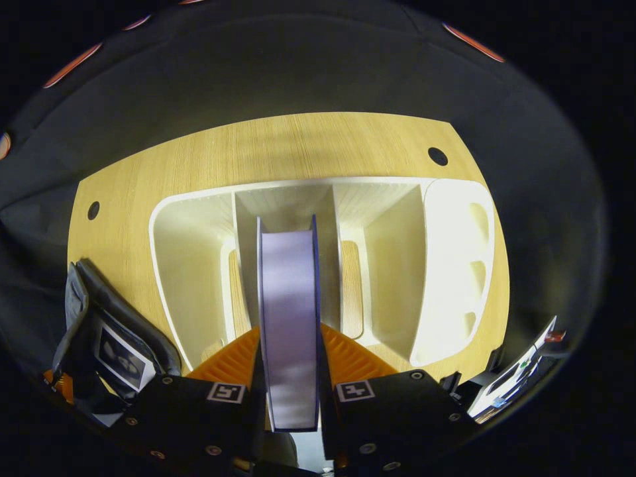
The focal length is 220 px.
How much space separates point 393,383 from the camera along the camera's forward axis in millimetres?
65

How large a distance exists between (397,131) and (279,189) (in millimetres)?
373

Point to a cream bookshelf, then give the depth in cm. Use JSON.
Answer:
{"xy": [450, 265], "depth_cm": 17.1}

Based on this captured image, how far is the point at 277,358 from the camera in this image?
0.366ft

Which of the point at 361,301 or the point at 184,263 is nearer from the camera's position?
the point at 184,263

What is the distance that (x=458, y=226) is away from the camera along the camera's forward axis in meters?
0.167

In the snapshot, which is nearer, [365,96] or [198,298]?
[198,298]

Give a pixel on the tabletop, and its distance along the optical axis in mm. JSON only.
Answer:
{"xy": [284, 146], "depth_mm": 351}

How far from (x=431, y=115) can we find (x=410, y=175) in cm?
22.2

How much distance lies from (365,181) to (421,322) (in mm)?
157

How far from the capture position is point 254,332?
12.8 centimetres

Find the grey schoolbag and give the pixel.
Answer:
(79, 311)

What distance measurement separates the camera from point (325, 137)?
361 mm

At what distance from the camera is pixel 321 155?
353 mm

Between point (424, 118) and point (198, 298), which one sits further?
point (424, 118)

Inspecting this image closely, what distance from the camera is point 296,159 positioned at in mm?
348

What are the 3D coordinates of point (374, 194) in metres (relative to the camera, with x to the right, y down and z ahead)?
(0.054, -0.046, 0.191)

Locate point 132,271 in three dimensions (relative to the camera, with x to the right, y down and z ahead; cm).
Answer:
(-35.1, 7.2, 28.7)

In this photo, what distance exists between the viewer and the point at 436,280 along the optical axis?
17.4cm

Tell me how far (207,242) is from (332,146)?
0.285 m

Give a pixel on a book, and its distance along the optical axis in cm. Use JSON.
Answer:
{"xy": [290, 311], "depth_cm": 12.2}
